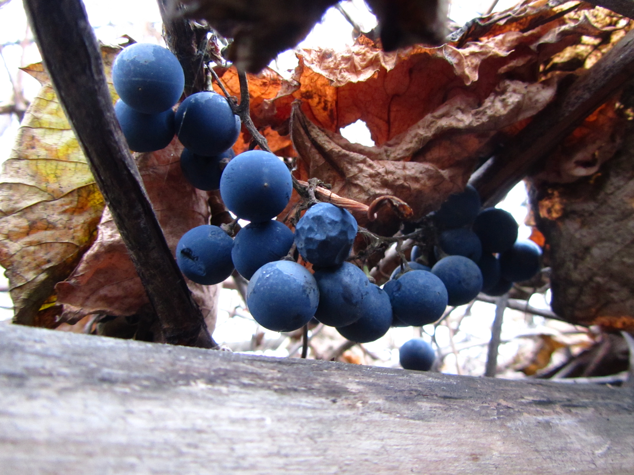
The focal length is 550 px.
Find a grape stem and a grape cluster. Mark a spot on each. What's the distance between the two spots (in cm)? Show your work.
Grape stem: pixel (312, 185), depth ~ 8.9 cm
Grape cluster: pixel (339, 277), depth ~ 8.4 cm
Offset across the image ~ 1.5 cm
Depth offset = 8.9 - 8.4 = 0.5 cm
Total distance = sqrt(offset across the image**2 + depth offset**2) = sqrt(1.5**2 + 0.5**2) = 1.6 cm
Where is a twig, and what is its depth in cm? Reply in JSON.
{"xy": [496, 337], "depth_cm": 16.7}
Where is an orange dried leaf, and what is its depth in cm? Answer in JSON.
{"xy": [112, 256], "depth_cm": 9.9}
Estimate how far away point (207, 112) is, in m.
0.087
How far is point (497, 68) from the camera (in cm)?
11.4
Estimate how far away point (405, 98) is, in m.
0.118
